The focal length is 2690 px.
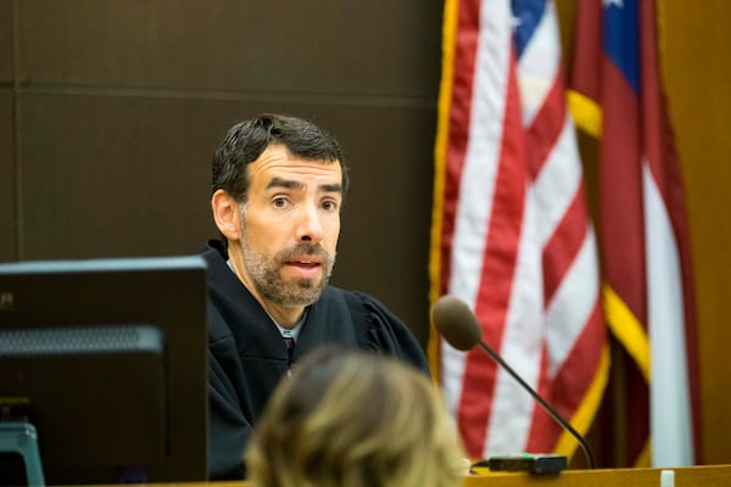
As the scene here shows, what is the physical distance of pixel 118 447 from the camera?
4.38 metres

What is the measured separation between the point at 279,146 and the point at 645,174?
8.98 ft

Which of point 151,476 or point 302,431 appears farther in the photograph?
point 151,476

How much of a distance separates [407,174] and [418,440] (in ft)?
22.3

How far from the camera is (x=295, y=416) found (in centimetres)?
261

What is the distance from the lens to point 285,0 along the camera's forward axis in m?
9.15

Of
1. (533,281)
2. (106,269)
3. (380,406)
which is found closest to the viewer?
(380,406)

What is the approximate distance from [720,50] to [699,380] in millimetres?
1156

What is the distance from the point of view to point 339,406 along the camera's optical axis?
8.43 feet

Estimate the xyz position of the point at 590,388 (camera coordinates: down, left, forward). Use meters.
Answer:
(0.49, -0.76, 9.03)

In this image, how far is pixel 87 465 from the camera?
175 inches

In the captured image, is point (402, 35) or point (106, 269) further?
point (402, 35)

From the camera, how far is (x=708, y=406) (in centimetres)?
929

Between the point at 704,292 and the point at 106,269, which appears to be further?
the point at 704,292

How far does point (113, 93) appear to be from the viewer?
8773 mm

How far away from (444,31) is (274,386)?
2.91 metres

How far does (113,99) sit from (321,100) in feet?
2.61

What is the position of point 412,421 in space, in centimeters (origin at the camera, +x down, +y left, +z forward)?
(17, -5, 258)

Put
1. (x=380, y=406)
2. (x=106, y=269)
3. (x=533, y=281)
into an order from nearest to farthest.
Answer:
1. (x=380, y=406)
2. (x=106, y=269)
3. (x=533, y=281)

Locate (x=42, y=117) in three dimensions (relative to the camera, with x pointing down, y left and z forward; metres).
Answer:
(-0.40, 1.04, 8.62)

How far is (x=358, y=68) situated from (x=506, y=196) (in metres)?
0.75

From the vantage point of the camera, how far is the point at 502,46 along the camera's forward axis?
9008mm

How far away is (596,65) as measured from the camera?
9336mm
